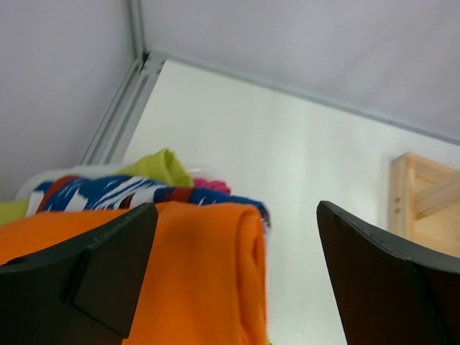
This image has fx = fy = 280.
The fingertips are 321mm off the table.
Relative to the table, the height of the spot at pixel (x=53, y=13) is 207mm.
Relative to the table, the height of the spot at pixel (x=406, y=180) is 48mm.
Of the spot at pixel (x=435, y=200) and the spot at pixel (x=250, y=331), the spot at pixel (x=250, y=331) is higher.
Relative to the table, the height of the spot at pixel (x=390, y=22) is 199mm.
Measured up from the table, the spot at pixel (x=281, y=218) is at 0mm.
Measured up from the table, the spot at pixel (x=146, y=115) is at 0mm.
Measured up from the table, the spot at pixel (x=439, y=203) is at 100mm.
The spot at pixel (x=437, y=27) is 213mm above the table.
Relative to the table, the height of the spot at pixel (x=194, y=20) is 93mm.
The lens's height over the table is 461mm.
